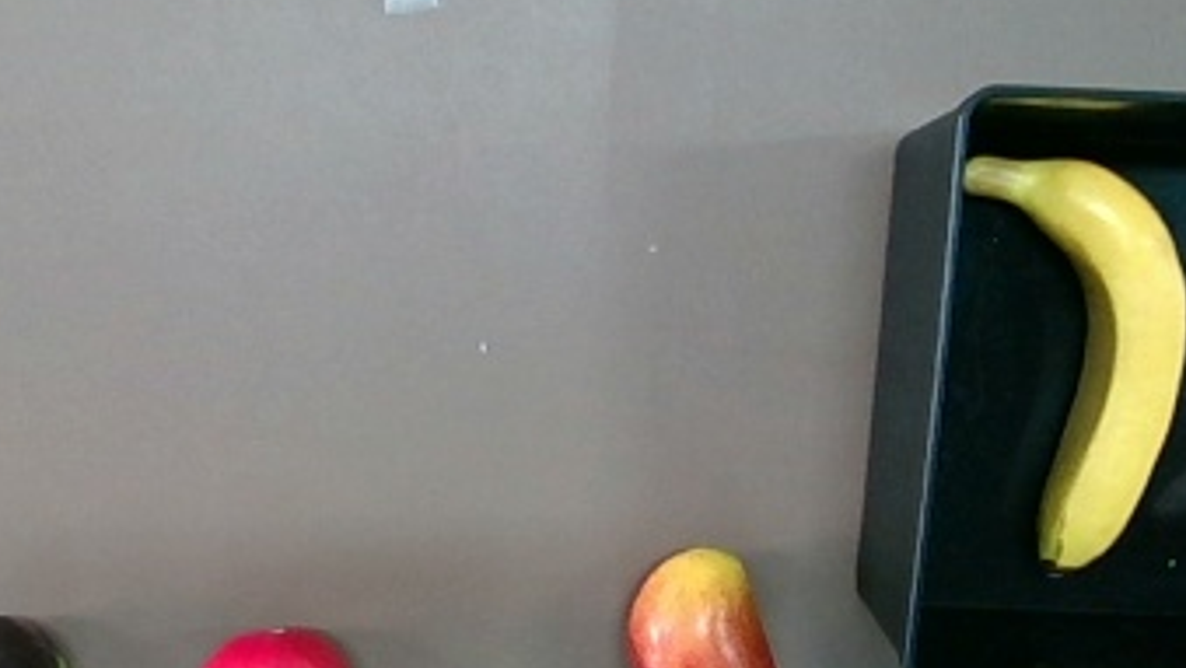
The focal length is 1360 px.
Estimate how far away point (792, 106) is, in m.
0.607
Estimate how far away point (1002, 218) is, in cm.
61.3
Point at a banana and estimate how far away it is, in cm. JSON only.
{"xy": [1103, 222], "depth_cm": 57.8}
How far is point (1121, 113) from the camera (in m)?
0.529
